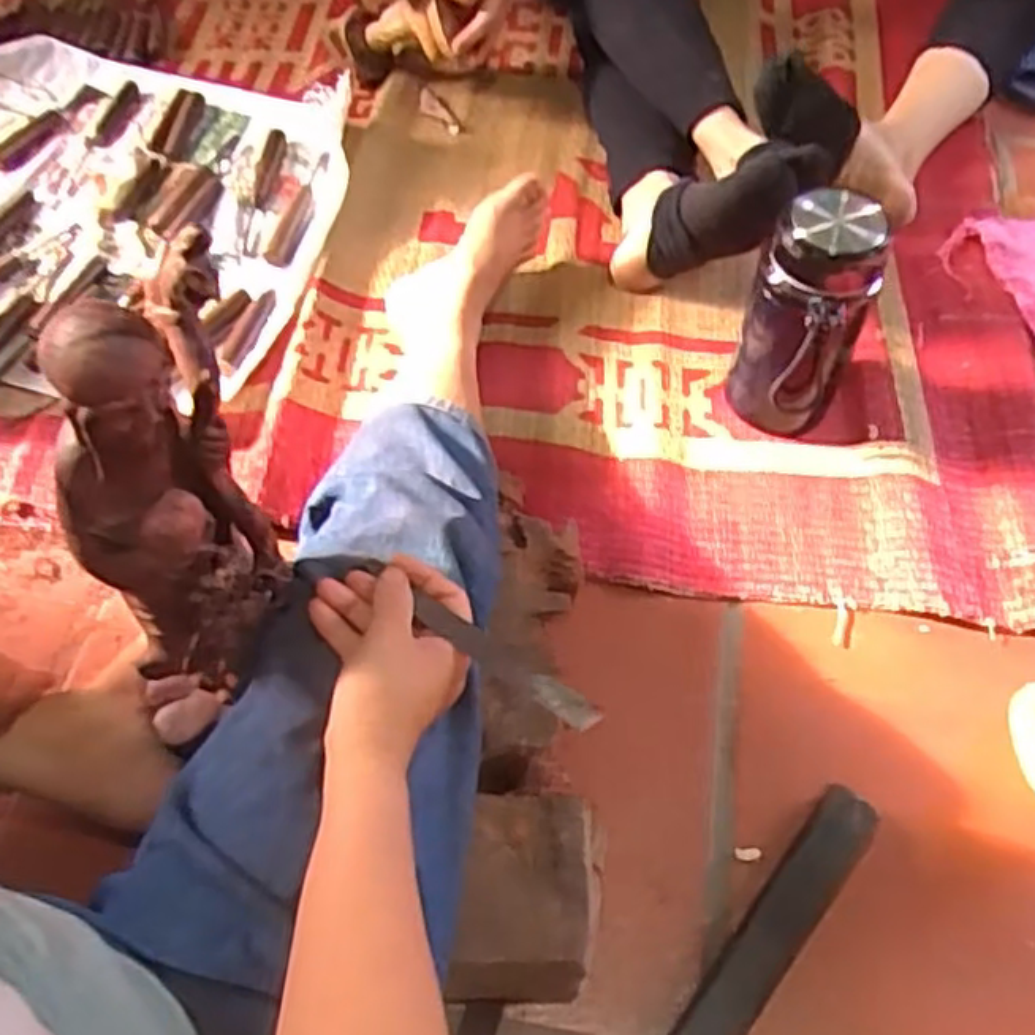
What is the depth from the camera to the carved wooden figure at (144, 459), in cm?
50.8
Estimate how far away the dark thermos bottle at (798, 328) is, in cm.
85.4
